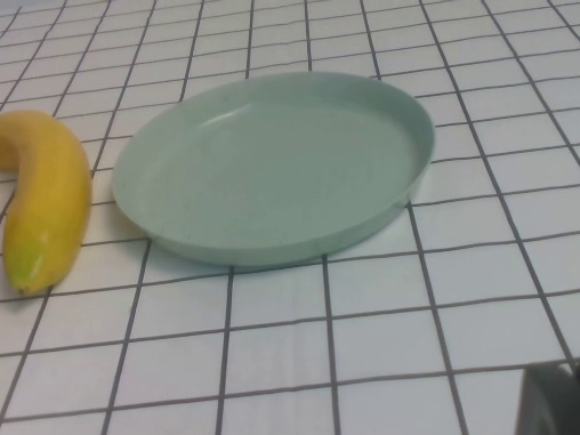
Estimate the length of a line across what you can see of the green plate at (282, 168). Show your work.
Real size ≈ 17.3 cm
Edge pixels: (113, 188), (432, 152)
Size in pixels = √((432 − 113)² + (188 − 152)²) = 321 px
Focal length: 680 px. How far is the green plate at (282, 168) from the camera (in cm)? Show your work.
Distance from the camera = focal length × real size / size in pixels = 680 × 17.3 / 321 = 36.6 cm
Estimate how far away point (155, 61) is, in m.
0.523
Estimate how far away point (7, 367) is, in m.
0.309
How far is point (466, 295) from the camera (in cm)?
30.3
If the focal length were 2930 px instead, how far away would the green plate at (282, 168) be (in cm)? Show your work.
Distance from the camera = focal length × real size / size in pixels = 2930 × 17.3 / 321 = 157.9 cm
